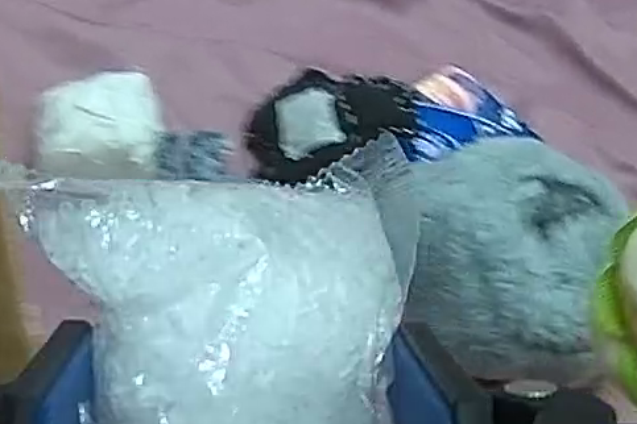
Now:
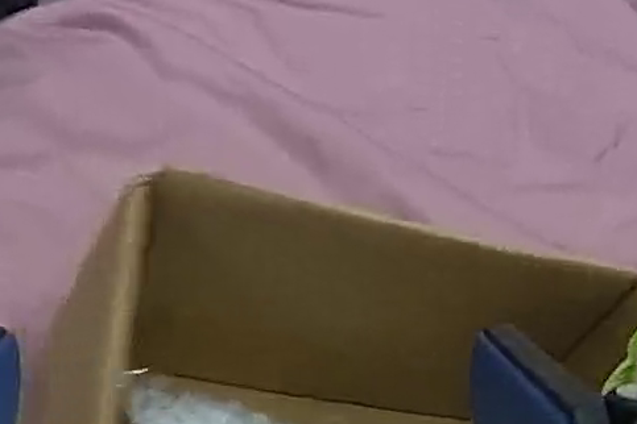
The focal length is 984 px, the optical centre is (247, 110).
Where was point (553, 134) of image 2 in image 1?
out of view
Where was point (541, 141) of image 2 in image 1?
out of view
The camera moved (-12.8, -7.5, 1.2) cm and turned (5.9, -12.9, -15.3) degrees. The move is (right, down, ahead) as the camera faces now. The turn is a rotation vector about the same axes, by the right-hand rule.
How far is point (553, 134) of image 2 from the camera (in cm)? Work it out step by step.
Match in image 1: out of view, so can't triangulate
Depth: about 46.2 cm
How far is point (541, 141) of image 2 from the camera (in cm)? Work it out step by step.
Match in image 1: out of view, so can't triangulate
Depth: about 45.7 cm
